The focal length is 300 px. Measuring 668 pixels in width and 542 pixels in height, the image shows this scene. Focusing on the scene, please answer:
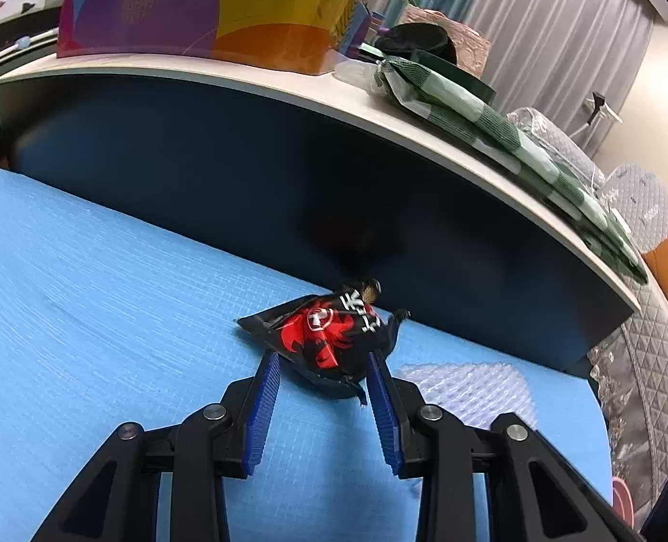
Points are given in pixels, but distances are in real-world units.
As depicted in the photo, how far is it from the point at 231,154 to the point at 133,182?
0.07 m

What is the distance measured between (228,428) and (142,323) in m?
0.08

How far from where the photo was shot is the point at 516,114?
1.19m

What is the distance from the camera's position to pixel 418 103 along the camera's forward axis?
0.12 m

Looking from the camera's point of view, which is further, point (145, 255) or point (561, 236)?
point (145, 255)

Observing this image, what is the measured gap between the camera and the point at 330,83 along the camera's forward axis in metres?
0.14

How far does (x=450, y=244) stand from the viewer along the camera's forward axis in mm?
140

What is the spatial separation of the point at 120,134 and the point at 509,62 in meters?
2.10

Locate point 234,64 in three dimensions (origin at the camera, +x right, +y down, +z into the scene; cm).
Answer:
(-5.0, -10.8, 11.9)

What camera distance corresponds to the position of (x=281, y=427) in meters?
0.11

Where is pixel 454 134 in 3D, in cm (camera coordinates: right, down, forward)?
(6.0, -6.8, 12.6)

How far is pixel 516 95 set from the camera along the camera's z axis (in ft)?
4.61

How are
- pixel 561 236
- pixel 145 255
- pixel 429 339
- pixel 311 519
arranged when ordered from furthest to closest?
pixel 429 339 → pixel 145 255 → pixel 561 236 → pixel 311 519

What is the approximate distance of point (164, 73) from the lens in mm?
99

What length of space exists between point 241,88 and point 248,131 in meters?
0.02

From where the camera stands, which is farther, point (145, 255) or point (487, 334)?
point (487, 334)

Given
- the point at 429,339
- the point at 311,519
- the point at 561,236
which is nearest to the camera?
the point at 311,519

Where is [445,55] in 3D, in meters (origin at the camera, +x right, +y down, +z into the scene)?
(0.198, -0.379, 0.388)

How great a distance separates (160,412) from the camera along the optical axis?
0.10 metres

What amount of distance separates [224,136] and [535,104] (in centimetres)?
218.6

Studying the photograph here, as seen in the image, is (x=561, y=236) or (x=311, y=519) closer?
(x=311, y=519)

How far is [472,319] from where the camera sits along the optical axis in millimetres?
172

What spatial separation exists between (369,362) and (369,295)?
0.140ft
